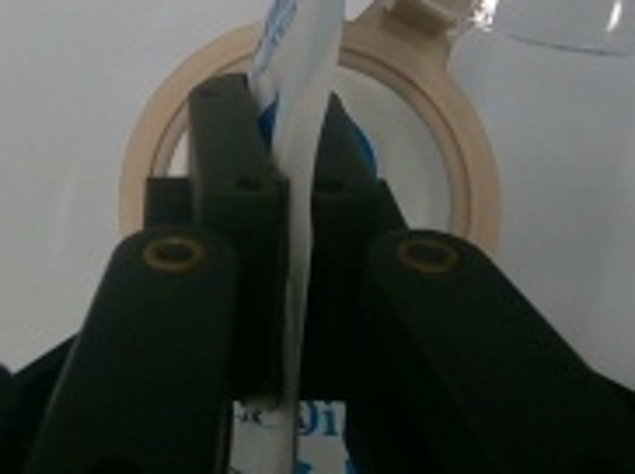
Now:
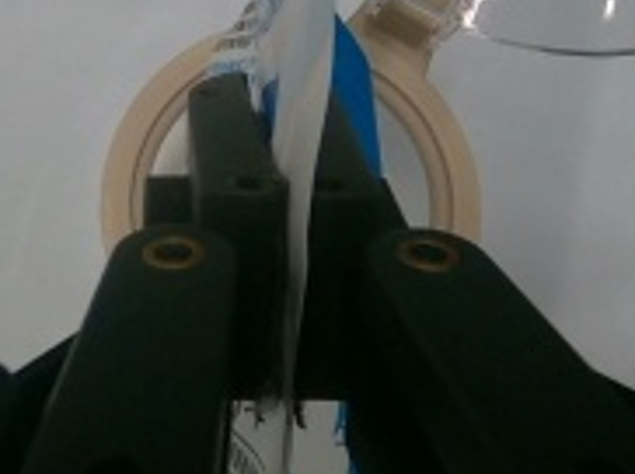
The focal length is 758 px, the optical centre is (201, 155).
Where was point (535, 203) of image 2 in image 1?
[581, 178]
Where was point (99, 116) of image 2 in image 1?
[125, 106]
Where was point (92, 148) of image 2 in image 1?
[120, 138]
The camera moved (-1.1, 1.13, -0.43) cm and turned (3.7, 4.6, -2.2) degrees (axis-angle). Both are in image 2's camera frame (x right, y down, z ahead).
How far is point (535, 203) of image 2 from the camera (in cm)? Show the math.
In image 1: (581, 178)
Lens distortion: small
With the camera's turn undone = (581, 178) rotated by (-3.7, -4.6, 2.2) degrees = (507, 238)
Parallax in y = 238 - 203 = 35 px
Pixels from centre = 238 - 155 = 83 px
Depth = (focal length * move down - pixels from centre * move ahead) / parallax = (758 * 1.13 - 83 * (-0.43)) / 35 = (856.54 - (-35.69)) / 35 = 892.23 / 35 = 25.5 cm
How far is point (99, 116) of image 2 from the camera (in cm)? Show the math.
In image 1: (125, 106)
Lens distortion: small
With the camera's turn undone = (125, 106) rotated by (-3.7, -4.6, 2.2) degrees = (64, 151)
Parallax in x = 64 - 99 = -35 px
Pixels from centre = 64 - 201 = -137 px
Depth = (focal length * move right - pixels from centre * move ahead) / parallax = (758 * (-1.1) - (-137) * (-0.43)) / (-35) = (-833.8 - 58.91) / (-35) = -892.71 / (-35) = 25.5 cm
